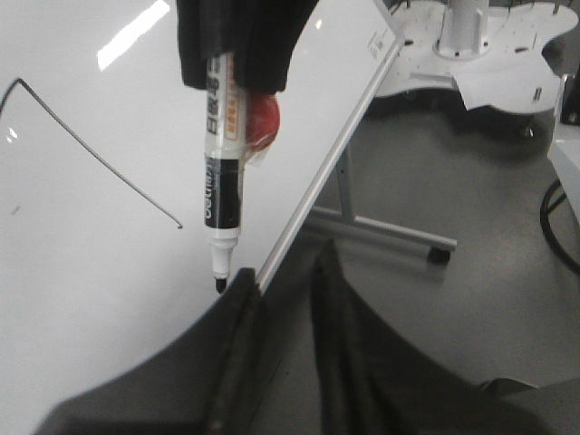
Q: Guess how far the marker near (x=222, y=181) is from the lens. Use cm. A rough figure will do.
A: 16 cm
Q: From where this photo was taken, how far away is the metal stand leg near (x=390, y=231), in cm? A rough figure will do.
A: 131 cm
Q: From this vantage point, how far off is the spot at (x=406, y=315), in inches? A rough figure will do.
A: 47 in
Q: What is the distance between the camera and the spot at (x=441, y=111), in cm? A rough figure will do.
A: 176 cm
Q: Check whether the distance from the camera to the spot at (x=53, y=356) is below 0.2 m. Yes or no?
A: no
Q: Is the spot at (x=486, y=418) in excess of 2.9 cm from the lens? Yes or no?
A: yes
